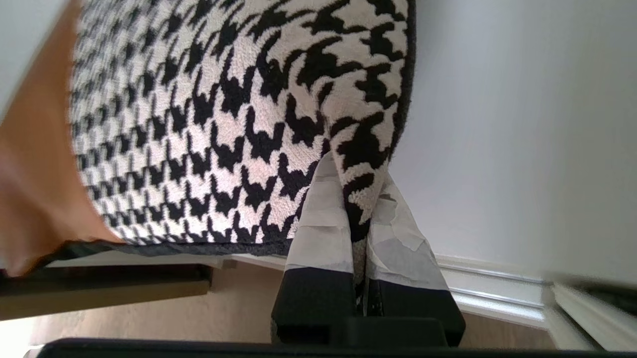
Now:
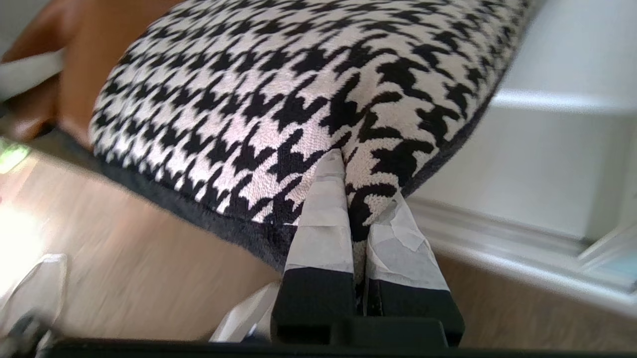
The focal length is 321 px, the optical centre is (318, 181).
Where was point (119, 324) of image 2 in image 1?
out of view
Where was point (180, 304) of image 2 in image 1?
out of view
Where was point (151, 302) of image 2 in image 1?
out of view
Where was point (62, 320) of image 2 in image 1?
out of view
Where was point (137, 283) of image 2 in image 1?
out of view
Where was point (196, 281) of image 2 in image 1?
hidden
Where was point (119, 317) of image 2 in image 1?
out of view
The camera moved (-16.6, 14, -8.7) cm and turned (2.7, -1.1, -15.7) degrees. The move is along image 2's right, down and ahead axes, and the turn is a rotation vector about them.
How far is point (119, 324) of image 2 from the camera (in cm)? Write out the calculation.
Same point in image 1: out of view, so can't triangulate
Estimated depth ≈ 124.3 cm
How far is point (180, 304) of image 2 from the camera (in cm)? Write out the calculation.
Same point in image 1: out of view, so can't triangulate
Estimated depth ≈ 113.0 cm
